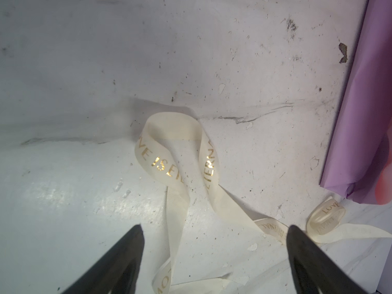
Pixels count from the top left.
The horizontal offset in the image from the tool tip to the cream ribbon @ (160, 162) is 2 in left.
